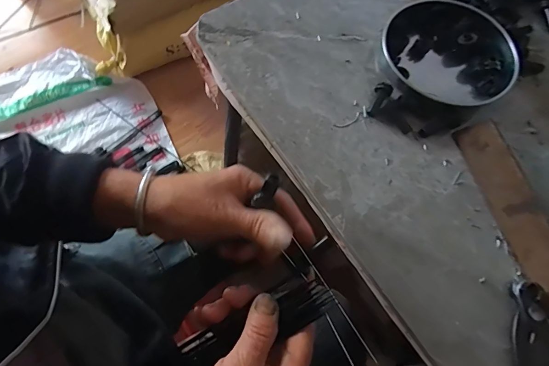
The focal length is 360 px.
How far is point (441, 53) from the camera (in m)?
0.387
